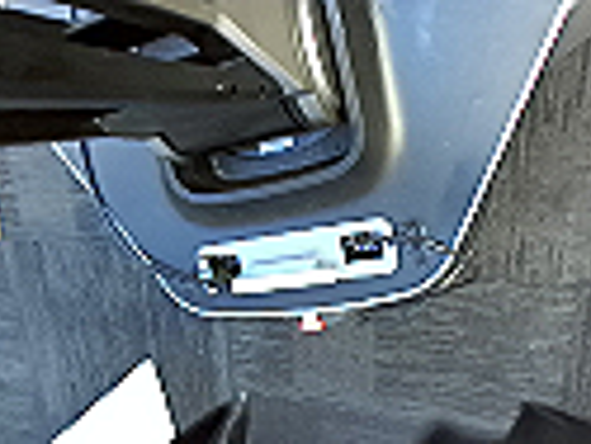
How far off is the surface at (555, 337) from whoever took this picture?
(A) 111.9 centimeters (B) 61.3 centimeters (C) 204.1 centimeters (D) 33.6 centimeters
(B)
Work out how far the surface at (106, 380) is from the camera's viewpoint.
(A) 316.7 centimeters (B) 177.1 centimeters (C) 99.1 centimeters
(C)
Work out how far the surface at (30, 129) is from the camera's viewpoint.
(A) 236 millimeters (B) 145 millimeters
(A)
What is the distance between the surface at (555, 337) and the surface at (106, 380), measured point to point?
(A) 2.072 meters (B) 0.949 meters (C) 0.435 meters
(B)
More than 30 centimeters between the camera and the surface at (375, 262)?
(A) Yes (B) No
(A)
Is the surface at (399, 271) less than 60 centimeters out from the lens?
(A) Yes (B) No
(A)
